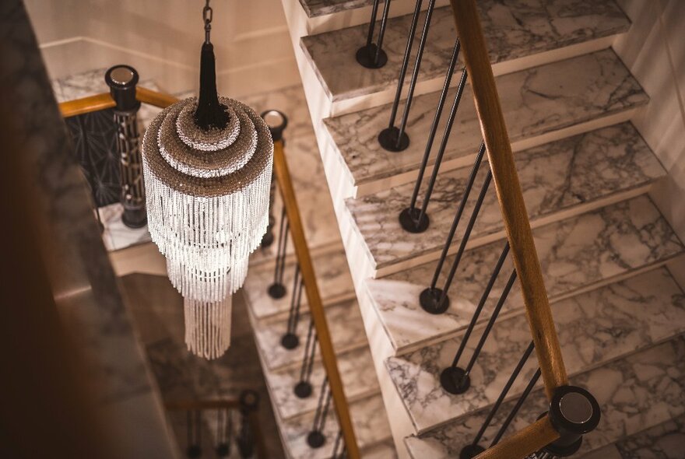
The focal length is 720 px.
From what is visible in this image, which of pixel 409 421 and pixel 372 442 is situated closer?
pixel 409 421

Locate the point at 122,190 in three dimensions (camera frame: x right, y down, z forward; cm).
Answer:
(-122, -22, 400)

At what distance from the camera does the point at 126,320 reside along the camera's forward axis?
0.76 m

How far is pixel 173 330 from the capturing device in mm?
6465

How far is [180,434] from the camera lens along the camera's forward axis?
663 cm

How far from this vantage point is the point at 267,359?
4375mm

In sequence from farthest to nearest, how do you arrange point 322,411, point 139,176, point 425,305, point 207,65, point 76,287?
point 322,411 > point 139,176 > point 425,305 > point 207,65 > point 76,287

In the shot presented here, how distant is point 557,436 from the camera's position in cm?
209

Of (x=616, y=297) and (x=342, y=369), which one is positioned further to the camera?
(x=342, y=369)

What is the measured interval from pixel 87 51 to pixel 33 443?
13.5ft

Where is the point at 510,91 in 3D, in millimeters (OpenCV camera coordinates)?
(783, -645, 3369)

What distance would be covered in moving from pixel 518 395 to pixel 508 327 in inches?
12.3

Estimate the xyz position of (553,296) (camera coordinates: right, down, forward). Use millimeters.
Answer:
(929, 294, 3186)

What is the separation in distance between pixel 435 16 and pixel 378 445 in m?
2.58

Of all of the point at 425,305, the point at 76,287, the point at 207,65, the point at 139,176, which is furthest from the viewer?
the point at 139,176

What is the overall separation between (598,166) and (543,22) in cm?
72

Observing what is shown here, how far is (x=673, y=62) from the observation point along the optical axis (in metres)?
3.21

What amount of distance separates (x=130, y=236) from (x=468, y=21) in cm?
270

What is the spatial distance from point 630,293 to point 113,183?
2.98 metres

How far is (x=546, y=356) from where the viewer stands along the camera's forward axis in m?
2.14

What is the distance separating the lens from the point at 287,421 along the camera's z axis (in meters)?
4.49

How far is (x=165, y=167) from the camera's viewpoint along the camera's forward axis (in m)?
2.03

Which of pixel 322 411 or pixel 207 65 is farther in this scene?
pixel 322 411
